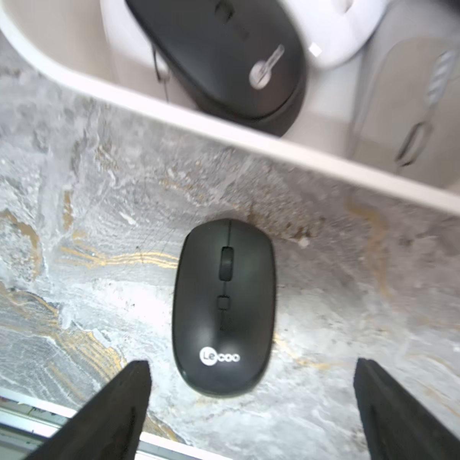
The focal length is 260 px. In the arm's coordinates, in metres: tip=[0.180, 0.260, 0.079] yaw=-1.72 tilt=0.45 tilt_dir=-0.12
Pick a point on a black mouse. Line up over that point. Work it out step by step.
Black mouse: pixel (224, 283)
Going straight down, the gripper lands at: (257, 325)
Error right in the image ≈ -0.018 m
Error up in the image ≈ 0.022 m
Image right, in the arm's axes = (cos(yaw), sin(yaw)) = (cos(-1.72), sin(-1.72)) = (-0.149, -0.989)
Image up, in the arm's axes = (-sin(yaw), cos(yaw)) = (0.989, -0.149)
Move = error right · image right + error up · image up = -0.018 · (-0.149, -0.989) + 0.022 · (0.989, -0.149) = (0.024, 0.015) m
New position = tip + move = (0.180, 0.260) + (0.024, 0.015) = (0.204, 0.275) m
Distance to move = √(0.024² + 0.015²) = 0.028 m
Lined up before moving (within 0.02 m)? 0.028 ≥ 0.02, so no
